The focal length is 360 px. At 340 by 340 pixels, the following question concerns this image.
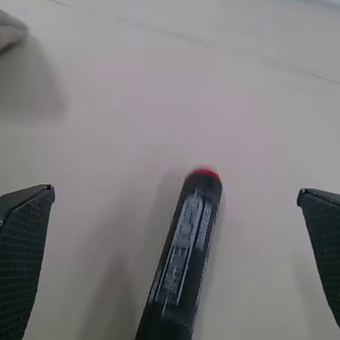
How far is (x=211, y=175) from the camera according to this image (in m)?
0.16

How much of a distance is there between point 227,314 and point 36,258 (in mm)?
74

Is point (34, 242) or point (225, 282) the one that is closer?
point (34, 242)

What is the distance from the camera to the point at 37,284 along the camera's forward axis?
0.08 metres

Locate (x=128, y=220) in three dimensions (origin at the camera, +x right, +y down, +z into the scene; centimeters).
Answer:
(-1.7, 2.1, 14.6)

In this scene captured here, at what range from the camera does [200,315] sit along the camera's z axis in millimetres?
124

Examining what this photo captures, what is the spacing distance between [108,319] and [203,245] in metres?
0.04

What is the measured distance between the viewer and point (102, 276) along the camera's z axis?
4.91 inches

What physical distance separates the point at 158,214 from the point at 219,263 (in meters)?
0.03

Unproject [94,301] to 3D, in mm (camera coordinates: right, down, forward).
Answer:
(-25, 44, 117)

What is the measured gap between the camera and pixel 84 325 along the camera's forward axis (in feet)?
0.36

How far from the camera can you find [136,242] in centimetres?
14.0

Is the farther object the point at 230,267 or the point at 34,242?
the point at 230,267

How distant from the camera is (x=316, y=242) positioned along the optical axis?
0.10 metres

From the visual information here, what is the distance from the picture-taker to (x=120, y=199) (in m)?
0.15

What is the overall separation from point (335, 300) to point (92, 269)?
78mm

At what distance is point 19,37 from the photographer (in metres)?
0.23

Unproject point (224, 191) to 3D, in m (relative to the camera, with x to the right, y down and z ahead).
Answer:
(0.025, 0.010, 0.170)

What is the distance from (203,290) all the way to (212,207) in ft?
0.11
